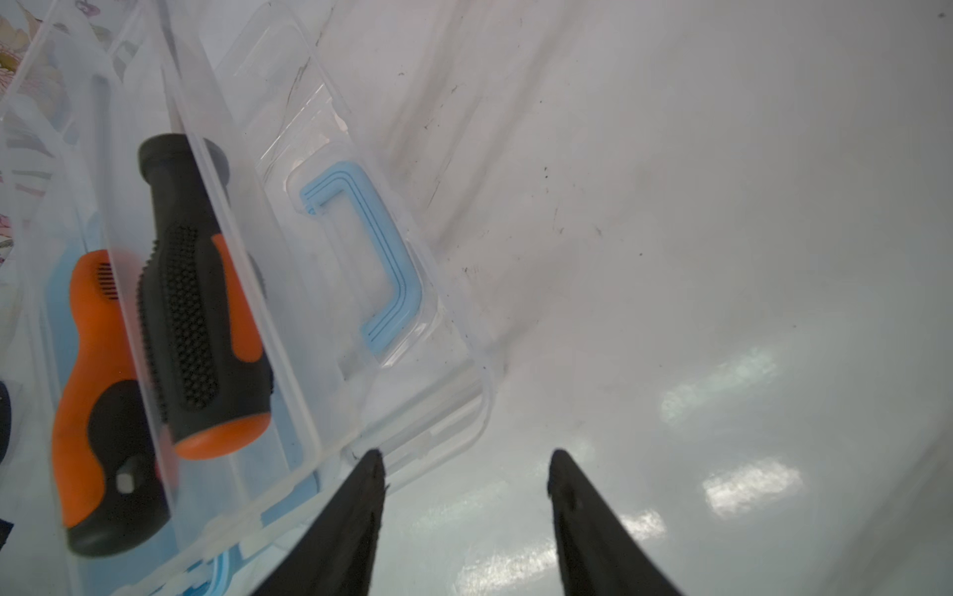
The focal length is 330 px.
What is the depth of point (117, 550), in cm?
11.0
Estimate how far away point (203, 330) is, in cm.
9.0
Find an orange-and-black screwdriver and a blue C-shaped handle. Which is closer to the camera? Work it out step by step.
Orange-and-black screwdriver: at (210, 367), depth ≈ 8.7 cm
Blue C-shaped handle: at (345, 179), depth ≈ 24.5 cm
Depths: 8.7 < 24.5
Closer: orange-and-black screwdriver
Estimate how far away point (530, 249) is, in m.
0.188
